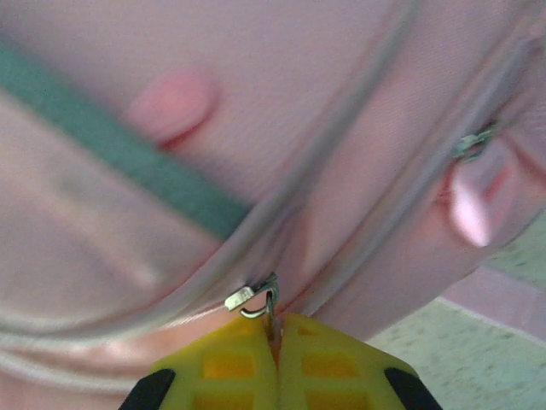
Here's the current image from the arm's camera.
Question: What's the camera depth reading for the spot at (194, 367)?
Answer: 0.064 m.

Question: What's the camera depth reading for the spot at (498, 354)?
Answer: 0.165 m.

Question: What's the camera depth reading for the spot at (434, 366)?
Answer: 0.167 m.

